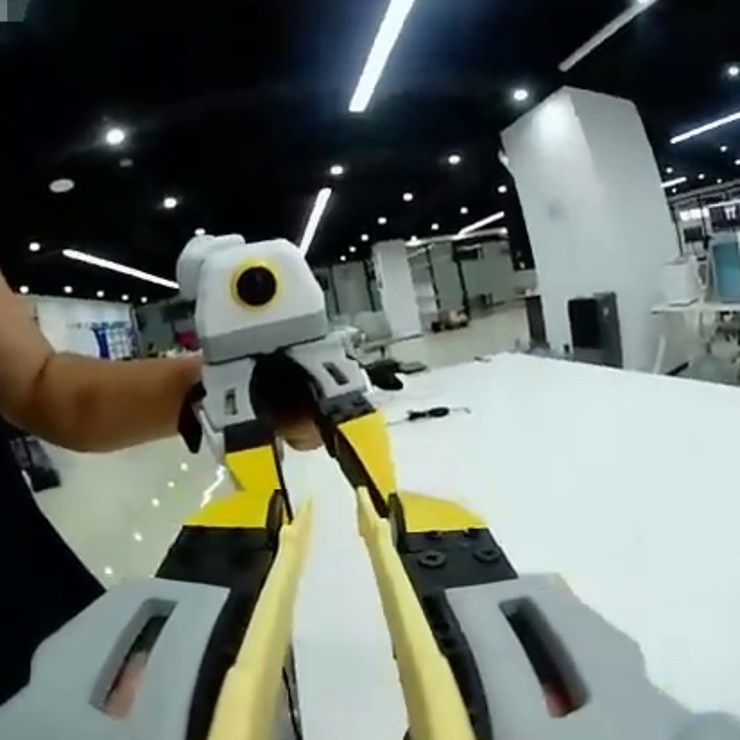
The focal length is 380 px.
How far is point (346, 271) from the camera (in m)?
5.461
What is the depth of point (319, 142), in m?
3.243
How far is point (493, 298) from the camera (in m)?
5.586
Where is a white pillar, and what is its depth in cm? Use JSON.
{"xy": [391, 262], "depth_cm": 558.4}
